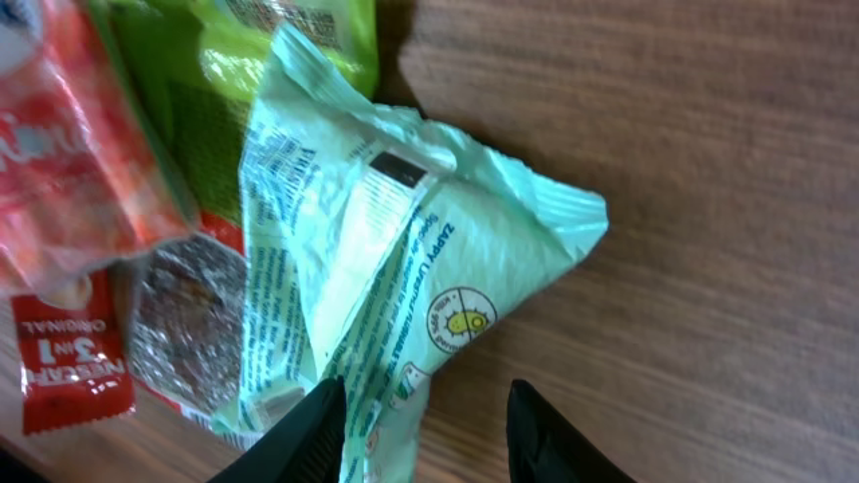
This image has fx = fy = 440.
how far left right up down to get on the glossy green snack bag located at (x=195, y=42) Answer: left by 65 mm and up by 71 mm
how far left right up down to get on the pale green packet located at (x=410, y=230) Answer: left by 3 mm and up by 37 mm
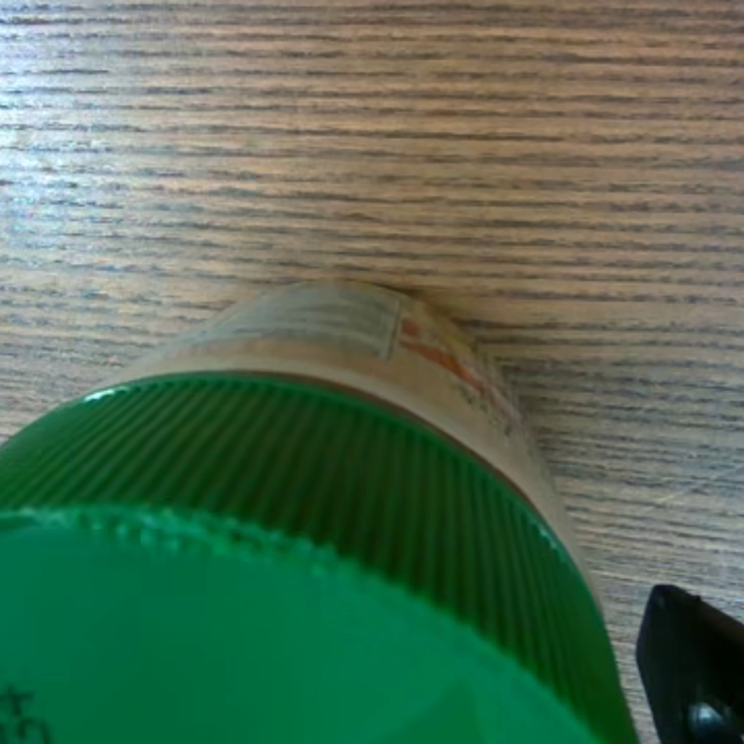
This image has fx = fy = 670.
how far left right up down to get on the green cap located at (x=230, y=565) Answer: left by 5 mm and up by 46 mm
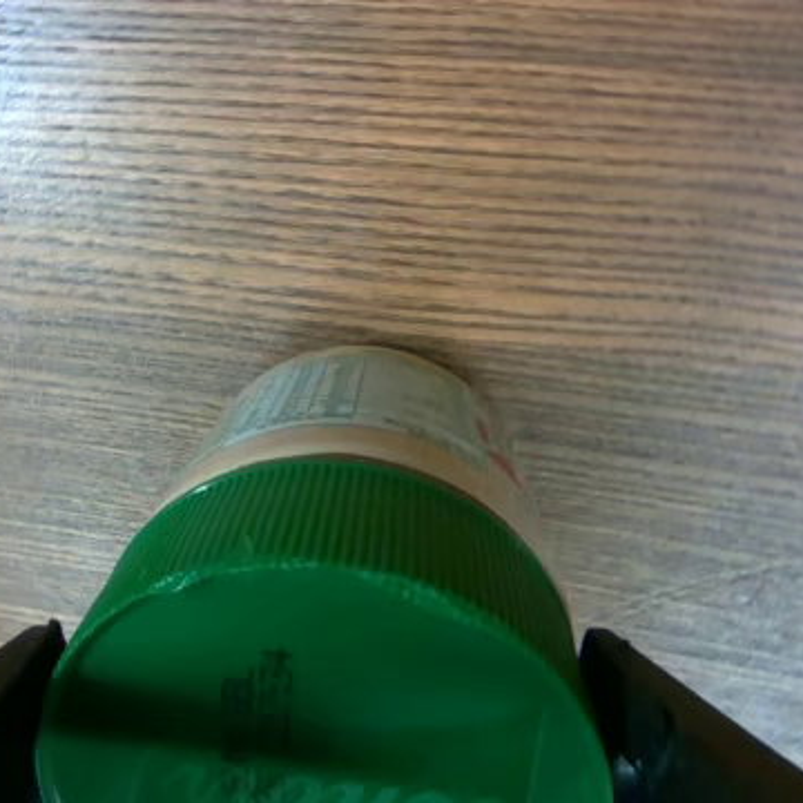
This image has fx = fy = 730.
how far left right up down to get on the green cap Answer: right by 0 mm and up by 17 mm
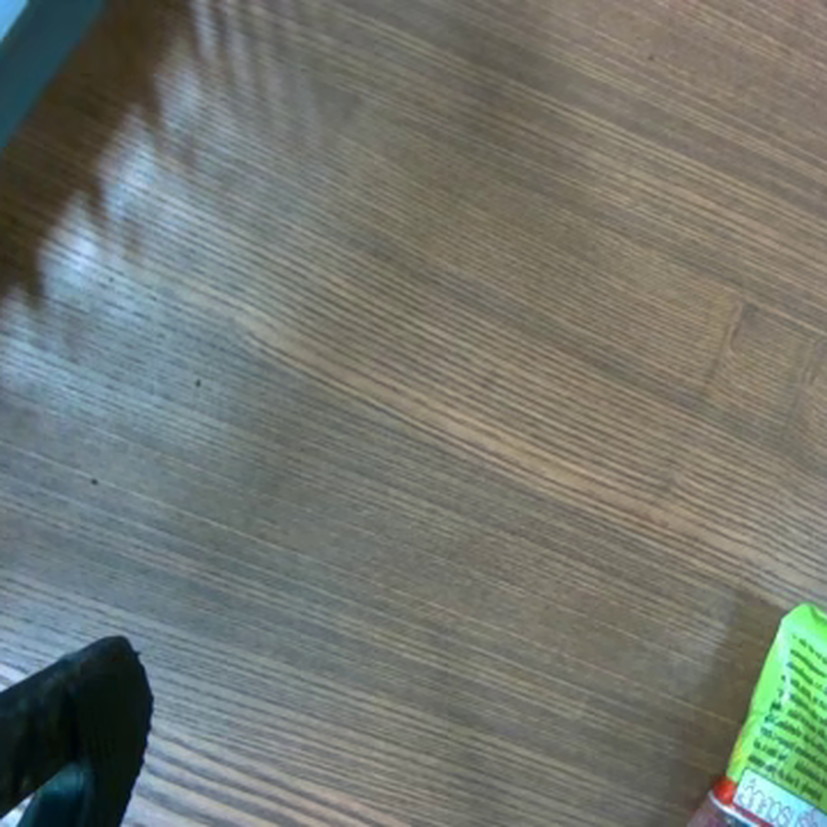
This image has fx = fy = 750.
how far left right up down to get on the pale green packet Answer: right by 99 mm and down by 144 mm
